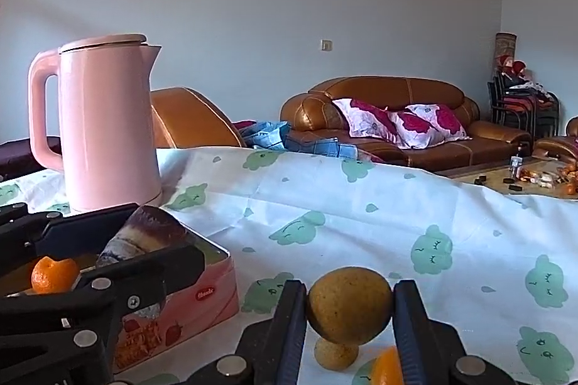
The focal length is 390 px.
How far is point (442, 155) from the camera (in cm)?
260.3
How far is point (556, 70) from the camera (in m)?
3.727
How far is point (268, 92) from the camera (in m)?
2.763
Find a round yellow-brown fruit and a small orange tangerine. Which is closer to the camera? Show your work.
Round yellow-brown fruit: at (350, 304), depth ≈ 11.0 cm
Small orange tangerine: at (389, 379), depth ≈ 19.6 cm
Compare the depths: 11.0 < 19.6
Closer: round yellow-brown fruit
